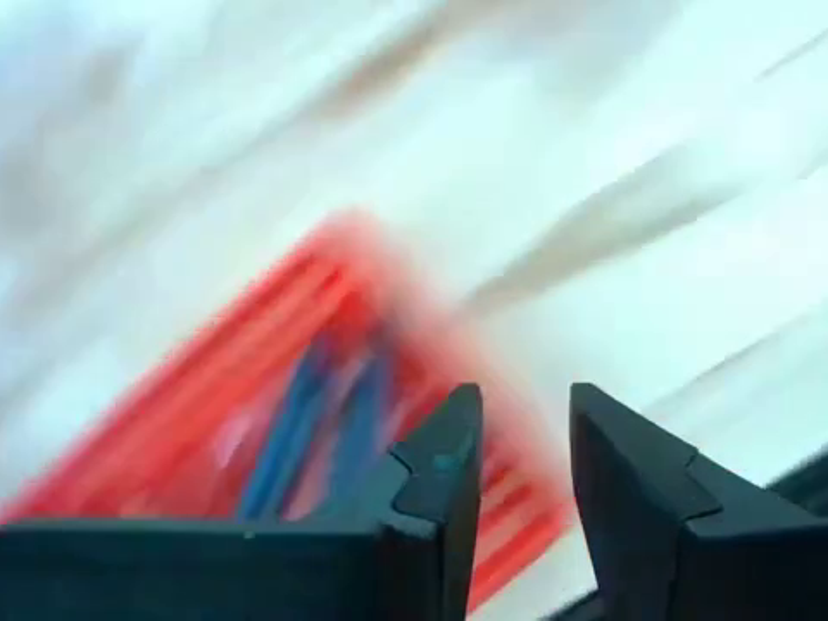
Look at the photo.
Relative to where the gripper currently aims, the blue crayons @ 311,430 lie 2.9 in left and 2.2 in down.
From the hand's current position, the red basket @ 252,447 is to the left.
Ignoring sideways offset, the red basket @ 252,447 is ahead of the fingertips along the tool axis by 3.2 in.
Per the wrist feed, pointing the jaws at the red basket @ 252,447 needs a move down.
